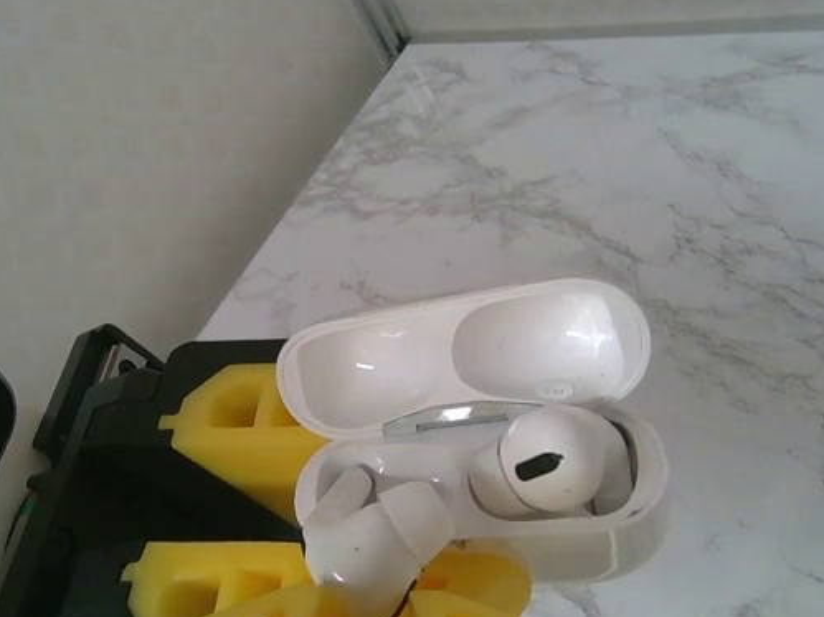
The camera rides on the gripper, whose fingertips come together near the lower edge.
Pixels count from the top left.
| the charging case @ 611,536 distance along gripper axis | 0.5 cm |
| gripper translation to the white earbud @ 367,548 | 0.0 cm right, 1.2 cm up, 0.1 cm forward |
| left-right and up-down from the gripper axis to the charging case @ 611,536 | 3.5 cm right, 1.0 cm up |
